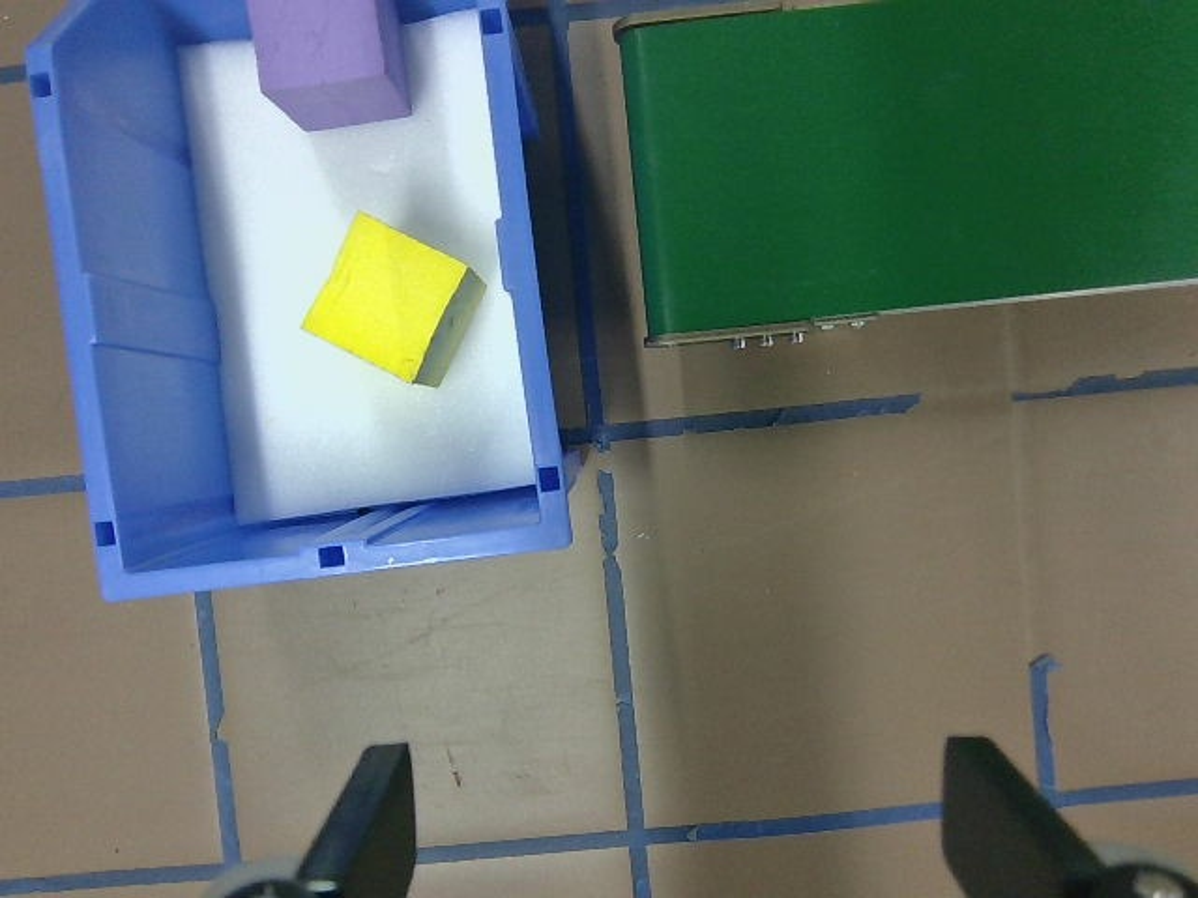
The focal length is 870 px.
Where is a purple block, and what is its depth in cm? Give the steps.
Position in the image: (330, 55)
Opposite edges: (258, 69), (401, 49)
Apparent size = √((401 - 258)² + (69 - 49)²) = 144 px
Real size ≈ 6.8 cm
Distance from the camera = focal length · real size / apparent size = 870 · 6.8 / 144 = 41.1 cm
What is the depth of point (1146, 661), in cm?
49.8
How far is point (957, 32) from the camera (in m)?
0.409
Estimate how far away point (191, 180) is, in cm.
46.7
